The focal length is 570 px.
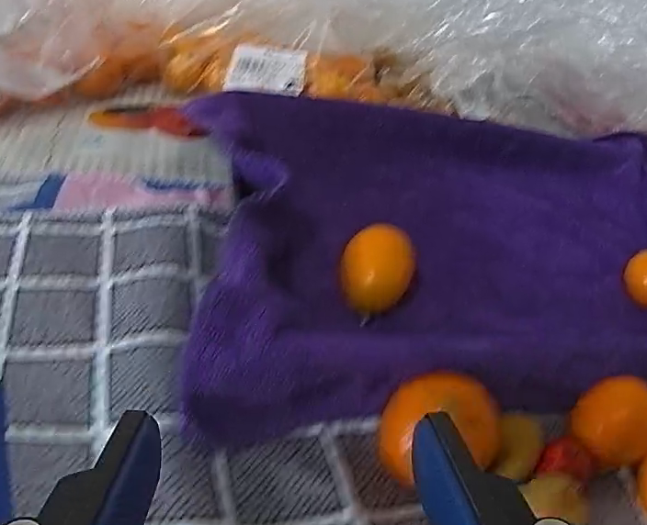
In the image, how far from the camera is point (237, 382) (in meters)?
0.173

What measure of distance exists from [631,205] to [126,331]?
0.357 m

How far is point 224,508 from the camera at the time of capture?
0.166 metres

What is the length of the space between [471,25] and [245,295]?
1.057 feet

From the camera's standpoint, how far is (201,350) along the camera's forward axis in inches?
6.73

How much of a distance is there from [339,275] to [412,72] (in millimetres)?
230

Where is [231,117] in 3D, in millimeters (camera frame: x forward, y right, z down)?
(295, -49, -79)

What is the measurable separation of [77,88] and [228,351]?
10.92 inches

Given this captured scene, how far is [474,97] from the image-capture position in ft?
1.324

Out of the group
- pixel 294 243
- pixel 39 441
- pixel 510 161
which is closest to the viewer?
pixel 39 441

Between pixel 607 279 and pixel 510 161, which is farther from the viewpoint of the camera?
pixel 510 161

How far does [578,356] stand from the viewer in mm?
210

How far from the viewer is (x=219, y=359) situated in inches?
6.71

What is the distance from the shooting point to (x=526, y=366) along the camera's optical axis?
20.4 cm

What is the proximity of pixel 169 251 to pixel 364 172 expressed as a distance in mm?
139

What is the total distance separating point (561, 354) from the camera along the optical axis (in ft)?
0.683

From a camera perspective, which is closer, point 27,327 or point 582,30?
point 27,327

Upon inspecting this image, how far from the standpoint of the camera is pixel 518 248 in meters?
0.315

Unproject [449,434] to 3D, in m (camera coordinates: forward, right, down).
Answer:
(0.102, 0.024, 0.033)

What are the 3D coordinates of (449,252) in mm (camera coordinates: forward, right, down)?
(296, 67, -5)

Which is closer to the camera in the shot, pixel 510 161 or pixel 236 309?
pixel 236 309

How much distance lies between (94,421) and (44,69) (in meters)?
0.218

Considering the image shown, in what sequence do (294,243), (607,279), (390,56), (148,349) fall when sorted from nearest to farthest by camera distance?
(148,349)
(294,243)
(607,279)
(390,56)
